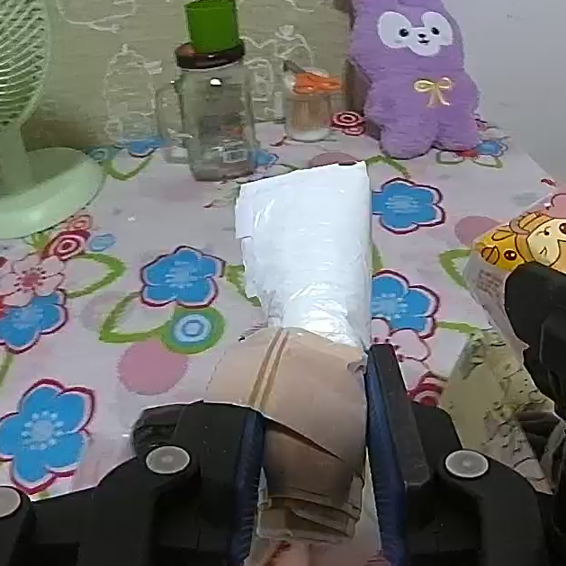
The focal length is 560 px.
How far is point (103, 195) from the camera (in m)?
0.576
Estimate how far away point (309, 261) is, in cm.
12.8
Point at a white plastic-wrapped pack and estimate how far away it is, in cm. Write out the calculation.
Pixel: (301, 223)
Opposite edges: (243, 257), (369, 257)
Size in the image = 369 - 243 = 126 px
True size: about 3.1 cm
Depth = focal length * true size / size in the image = 560 * 3.1 / 126 = 13.8 cm
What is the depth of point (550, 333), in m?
0.100
